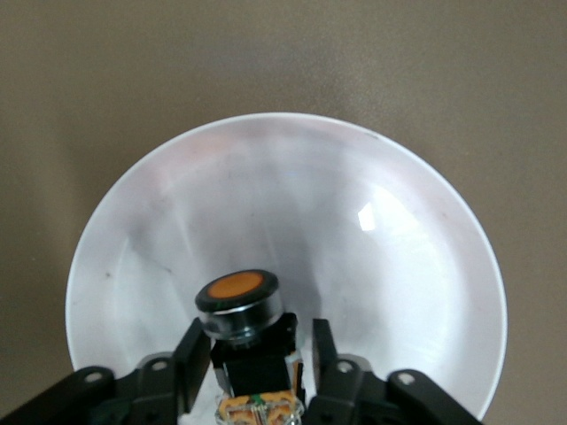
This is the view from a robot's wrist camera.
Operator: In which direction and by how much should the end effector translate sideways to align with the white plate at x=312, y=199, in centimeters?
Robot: 2.2 centimeters to the right
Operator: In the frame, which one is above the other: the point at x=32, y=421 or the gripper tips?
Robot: the gripper tips
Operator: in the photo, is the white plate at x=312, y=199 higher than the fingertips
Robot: yes
